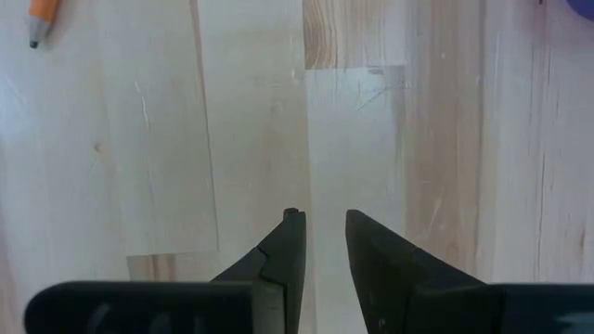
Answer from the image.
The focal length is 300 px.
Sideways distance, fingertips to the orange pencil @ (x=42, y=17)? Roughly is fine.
Left: 11 cm.
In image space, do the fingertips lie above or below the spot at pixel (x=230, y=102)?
Below.
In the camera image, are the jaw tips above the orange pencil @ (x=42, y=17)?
No.
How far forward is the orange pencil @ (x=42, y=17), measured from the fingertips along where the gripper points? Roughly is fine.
4 cm.
